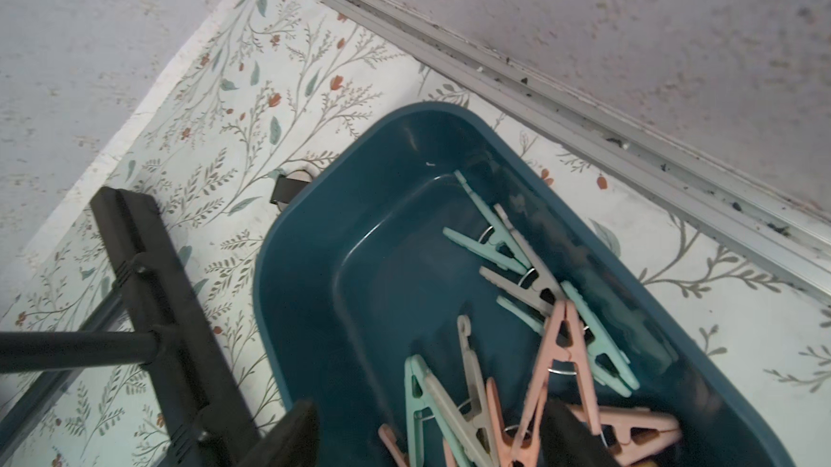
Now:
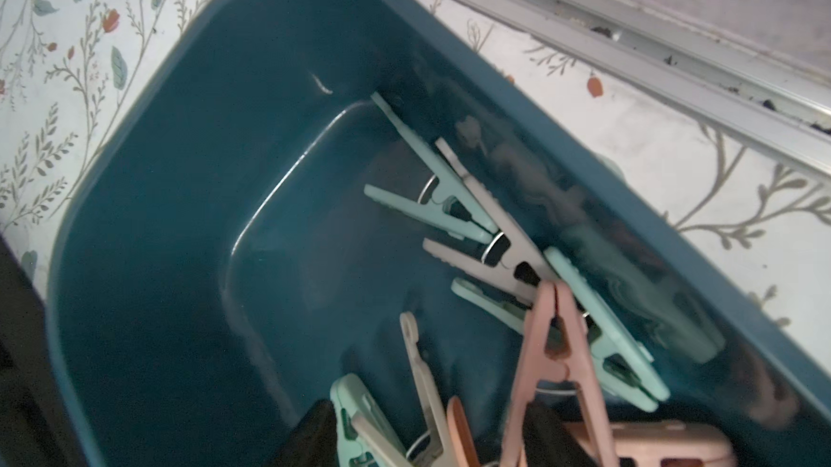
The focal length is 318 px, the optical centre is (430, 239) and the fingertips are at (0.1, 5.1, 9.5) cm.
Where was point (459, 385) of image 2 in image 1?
[494, 370]
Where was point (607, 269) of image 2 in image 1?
[601, 298]
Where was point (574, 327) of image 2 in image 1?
[576, 328]
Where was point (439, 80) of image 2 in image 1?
[500, 167]
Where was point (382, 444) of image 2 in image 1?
[439, 400]
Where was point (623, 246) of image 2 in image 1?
[612, 285]
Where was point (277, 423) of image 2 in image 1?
[363, 383]
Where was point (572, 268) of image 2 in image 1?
[578, 295]
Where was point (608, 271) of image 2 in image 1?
[602, 299]
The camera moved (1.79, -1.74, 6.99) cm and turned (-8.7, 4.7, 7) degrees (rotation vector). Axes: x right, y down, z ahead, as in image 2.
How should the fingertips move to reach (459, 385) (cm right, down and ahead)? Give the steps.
In image 1: (494, 370)
Lens distortion: small
Corrected for the turn = (494, 370) rotated by (8.7, -4.7, -7) degrees = (477, 309)
Shift in y = 309 − 385 = -76 px
Pixels from centre = 309 − 239 = 70 px
Depth = (focal length × move down − pixels from centre × move ahead) / shift = (318 × (-1.74) − 70 × 6.99) / (-76) = (-553.32 − 489.3) / (-76) = -1042.62 / (-76) = 13.7 cm
Right of the camera ≈ 1.3 cm
Down from the camera ≈ 5.9 cm
Offset = (right, down, depth) − fingertips = (1.3, 5.9, 13.7) − (0.1, 5.1, 9.5) = (1.2, 0.8, 4.2) cm
Would closing now pinch that exact spot? no
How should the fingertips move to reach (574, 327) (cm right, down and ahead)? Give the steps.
In image 1: (576, 328)
Lens distortion: small
Corrected for the turn = (576, 328) rotated by (8.7, -4.7, -7) degrees = (549, 260)
Shift in y = 260 − 327 = -67 px
Pixels from centre = 260 − 239 = 21 px
Depth = (focal length × move down − pixels from centre × move ahead) / shift = (318 × (-1.74) − 21 × 6.99) / (-67) = (-553.32 − 146.79) / (-67) = -700.11 / (-67) = 10.4 cm
Right of the camera ≈ 4.7 cm
Down from the camera ≈ 2.7 cm
Offset = (right, down, depth) − fingertips = (4.7, 2.7, 10.4) − (0.1, 5.1, 9.5) = (4.6, -2.4, 0.9) cm
Would closing now pinch that exact spot? no
